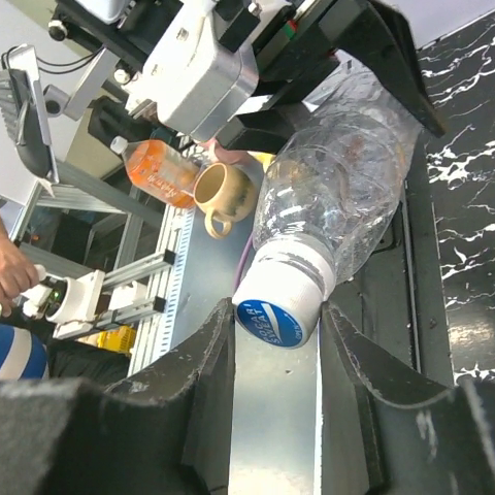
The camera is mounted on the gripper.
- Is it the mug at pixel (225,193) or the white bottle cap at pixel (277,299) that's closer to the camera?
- The white bottle cap
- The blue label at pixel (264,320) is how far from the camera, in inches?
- 5.3 in
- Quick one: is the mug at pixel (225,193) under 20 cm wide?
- Yes
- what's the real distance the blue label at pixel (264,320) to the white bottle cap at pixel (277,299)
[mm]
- 11 mm
